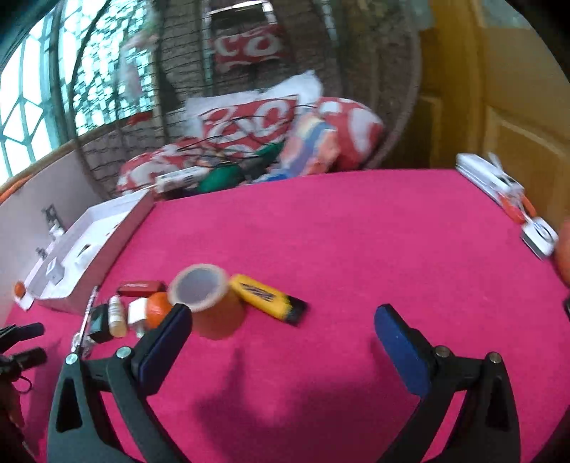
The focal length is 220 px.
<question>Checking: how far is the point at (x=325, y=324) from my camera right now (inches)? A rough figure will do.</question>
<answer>7 in.</answer>
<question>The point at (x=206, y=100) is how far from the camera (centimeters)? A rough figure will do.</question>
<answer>75 cm.</answer>
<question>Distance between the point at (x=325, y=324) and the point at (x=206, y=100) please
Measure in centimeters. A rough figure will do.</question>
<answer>95 cm.</answer>
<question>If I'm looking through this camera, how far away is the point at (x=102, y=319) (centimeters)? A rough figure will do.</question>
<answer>18 cm.</answer>
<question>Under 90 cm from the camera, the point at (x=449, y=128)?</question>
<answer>Yes.</answer>
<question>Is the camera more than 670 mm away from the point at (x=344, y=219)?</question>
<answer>No.</answer>
